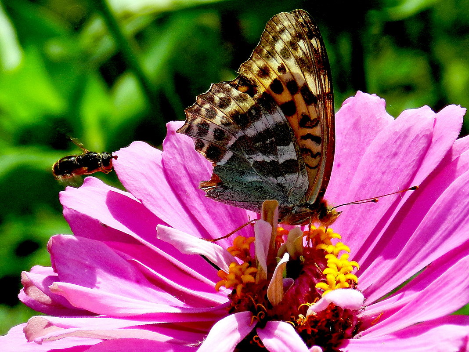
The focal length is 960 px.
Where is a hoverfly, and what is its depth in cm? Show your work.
Pixel: (82, 163)
Endpoints: (52, 168), (117, 157)
Span in pixels = sqrt((117 - 52)^2 + (168 - 157)^2) = 66 px
Real span: about 1.4 cm
Distance = focal length * real span / span in pixels = 960 * 1.4 / 66 = 20.4 cm
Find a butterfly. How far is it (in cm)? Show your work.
Pixel: (271, 125)
Endpoints: (257, 212), (286, 13)
Span in pixels = sqrt((286 - 257)^2 + (212 - 13)^2) = 201 px
Real span: about 3.7 cm
Distance = focal length * real span / span in pixels = 960 * 3.7 / 201 = 17.7 cm
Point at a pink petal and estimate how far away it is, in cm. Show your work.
Pixel: (425, 167)
Endpoints: (363, 269), (452, 105)
Span in pixels = sqrt((452 - 363)^2 + (269 - 105)^2) = 187 px
Real span: about 3.5 cm
Distance = focal length * real span / span in pixels = 960 * 3.5 / 187 = 18.0 cm
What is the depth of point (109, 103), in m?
0.257
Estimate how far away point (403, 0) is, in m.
0.226
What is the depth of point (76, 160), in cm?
19.6
